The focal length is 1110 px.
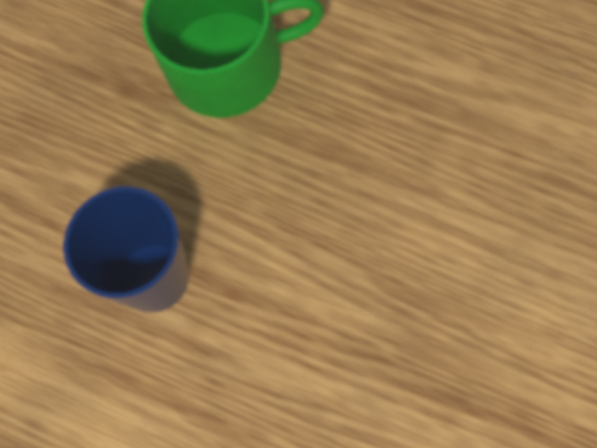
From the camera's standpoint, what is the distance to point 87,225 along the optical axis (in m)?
0.713

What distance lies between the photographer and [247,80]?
76.2 cm

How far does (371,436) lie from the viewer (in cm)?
73.3

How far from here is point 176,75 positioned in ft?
2.462

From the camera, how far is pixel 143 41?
831 millimetres

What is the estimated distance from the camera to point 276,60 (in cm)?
79.0

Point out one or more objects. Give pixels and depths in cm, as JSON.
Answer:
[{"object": "cup", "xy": [126, 249], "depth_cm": 77.1}, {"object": "mug", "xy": [218, 31], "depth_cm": 82.3}]

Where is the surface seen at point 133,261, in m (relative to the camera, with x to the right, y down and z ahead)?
(-0.113, 0.025, 0.779)

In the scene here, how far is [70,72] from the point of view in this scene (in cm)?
82.9

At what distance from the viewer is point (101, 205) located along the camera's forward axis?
2.324 ft

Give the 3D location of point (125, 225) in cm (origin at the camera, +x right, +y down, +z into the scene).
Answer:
(-11.4, 0.1, 74.4)
